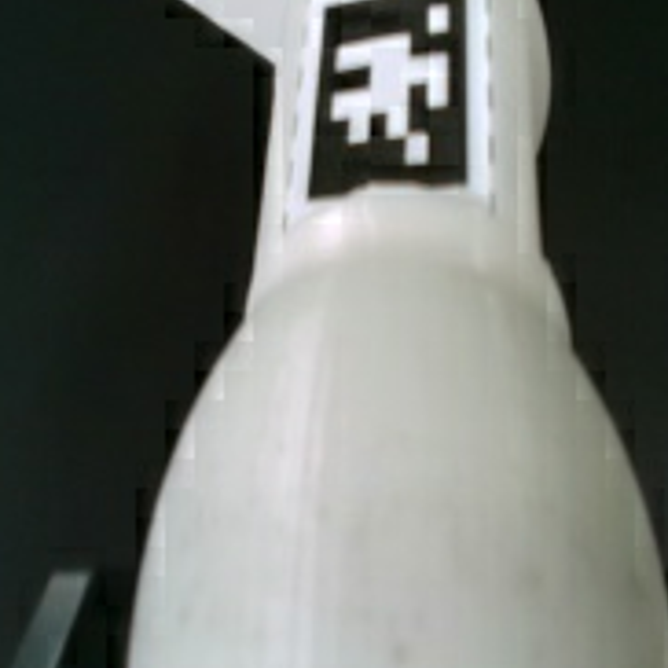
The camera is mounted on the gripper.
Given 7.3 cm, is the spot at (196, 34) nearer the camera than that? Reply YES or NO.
NO
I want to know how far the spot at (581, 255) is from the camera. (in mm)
roughly 166 mm
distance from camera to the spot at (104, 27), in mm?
roughly 166 mm
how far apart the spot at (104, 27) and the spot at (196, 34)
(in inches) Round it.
roughly 1 in
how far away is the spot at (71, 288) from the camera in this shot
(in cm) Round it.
roughly 15 cm
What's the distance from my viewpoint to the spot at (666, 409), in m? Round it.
roughly 0.16 m
